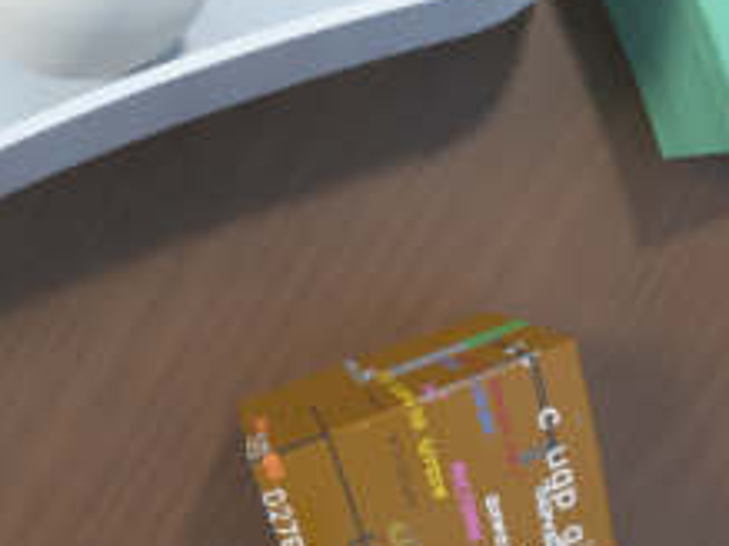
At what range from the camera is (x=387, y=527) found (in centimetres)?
9.7

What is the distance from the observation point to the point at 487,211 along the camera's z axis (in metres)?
0.136

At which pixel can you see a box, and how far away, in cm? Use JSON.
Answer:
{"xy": [454, 514], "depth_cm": 9.9}

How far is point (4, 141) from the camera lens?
84mm

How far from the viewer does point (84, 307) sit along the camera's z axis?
122mm

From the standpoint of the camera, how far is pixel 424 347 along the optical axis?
12.4 centimetres

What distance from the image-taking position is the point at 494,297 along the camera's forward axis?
0.137 m

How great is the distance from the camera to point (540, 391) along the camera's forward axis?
10.1 centimetres
